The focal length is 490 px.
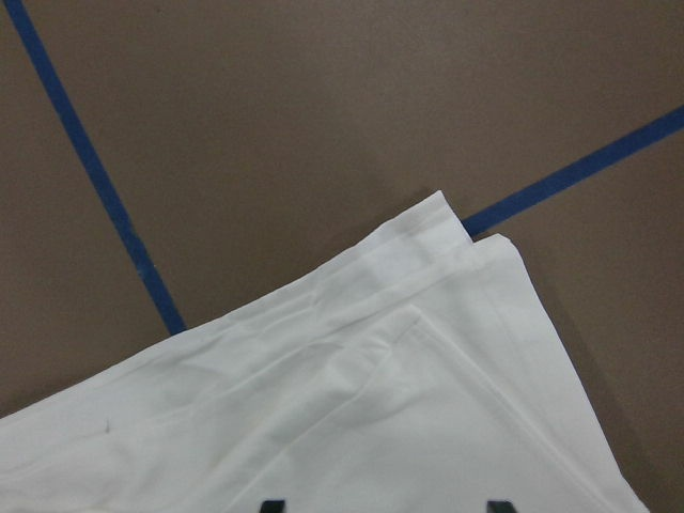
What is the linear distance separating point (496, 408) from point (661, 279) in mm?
102

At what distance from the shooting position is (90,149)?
271 millimetres

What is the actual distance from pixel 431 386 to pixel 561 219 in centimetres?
10.6

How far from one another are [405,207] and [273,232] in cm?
7.0

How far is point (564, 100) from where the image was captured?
0.247m

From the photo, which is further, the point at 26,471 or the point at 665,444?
the point at 26,471

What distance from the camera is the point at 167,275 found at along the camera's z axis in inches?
10.40

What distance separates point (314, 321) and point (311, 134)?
97 millimetres

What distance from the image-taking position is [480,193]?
250mm

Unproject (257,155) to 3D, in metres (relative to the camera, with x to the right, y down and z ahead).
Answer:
(-0.046, -0.053, 0.261)

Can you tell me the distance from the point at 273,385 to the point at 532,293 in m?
0.139

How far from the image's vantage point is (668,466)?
0.781 feet

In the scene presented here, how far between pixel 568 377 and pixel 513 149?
0.116m

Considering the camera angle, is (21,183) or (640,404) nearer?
(640,404)

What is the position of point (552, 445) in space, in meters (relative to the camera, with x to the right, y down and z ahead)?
(0.102, 0.093, 0.241)

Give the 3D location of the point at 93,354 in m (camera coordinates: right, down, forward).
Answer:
(-0.135, 0.054, 0.267)

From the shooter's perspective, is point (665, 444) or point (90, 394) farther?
point (90, 394)

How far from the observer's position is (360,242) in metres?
0.250

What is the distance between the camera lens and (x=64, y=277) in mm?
269

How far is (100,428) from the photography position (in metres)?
0.263

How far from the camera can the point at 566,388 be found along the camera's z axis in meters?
0.241
